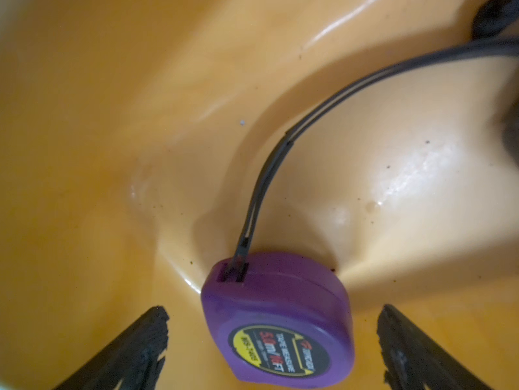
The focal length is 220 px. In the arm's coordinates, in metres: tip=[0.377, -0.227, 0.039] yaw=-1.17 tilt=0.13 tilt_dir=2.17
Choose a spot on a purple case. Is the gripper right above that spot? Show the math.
Purple case: pixel (279, 317)
Spot straight below the gripper: (272, 316)
Error right in the picture ≈ 0.004 m
Error up in the picture ≈ 0.006 m
Picture right, in the arm's axes = (cos(yaw), sin(yaw)) = (cos(-1.17), sin(-1.17)) = (0.390, -0.921)
Picture up, in the arm's axes = (-sin(yaw), cos(yaw)) = (0.921, 0.390)
Move = error right × picture right + error up × picture up = 0.004 × (0.390, -0.921) + 0.006 × (0.921, 0.390) = (0.007, -0.001) m
Goal = tip + move = (0.377, -0.227) + (0.007, -0.001) = (0.384, -0.228) m
Distance to move = √(0.007² + (-0.001)²) = 0.007 m
Lined up (within 0.02 m)? 0.007 < 0.02, so yes
